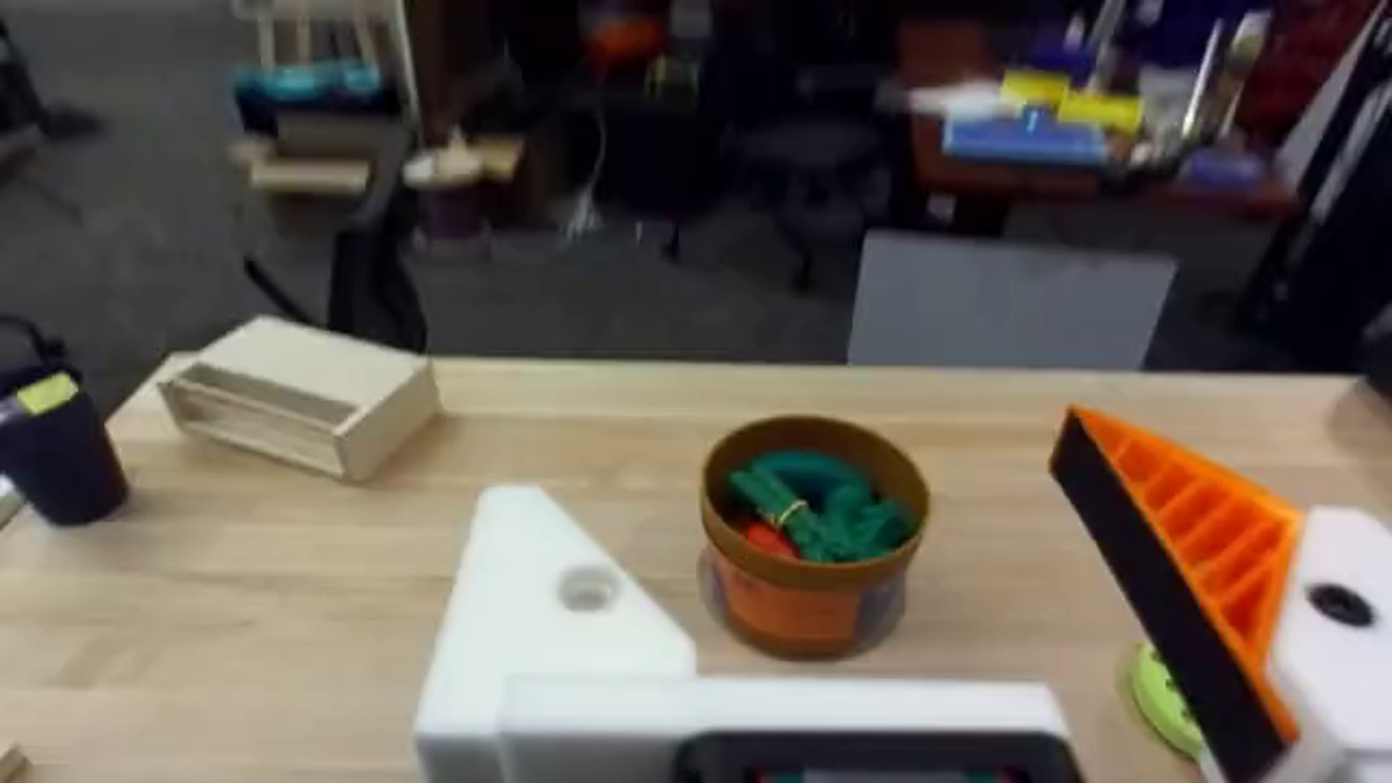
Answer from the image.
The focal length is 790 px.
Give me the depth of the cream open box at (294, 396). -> It's 63.3 centimeters away.
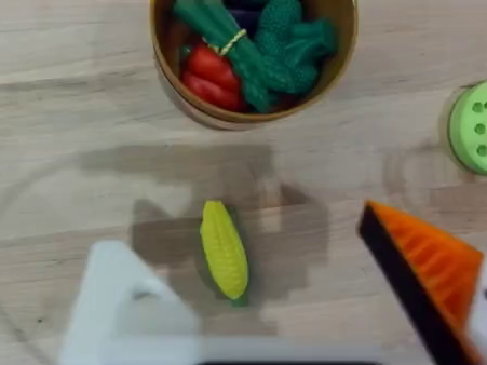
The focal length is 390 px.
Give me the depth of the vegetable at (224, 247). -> It's 32.6 centimeters away.
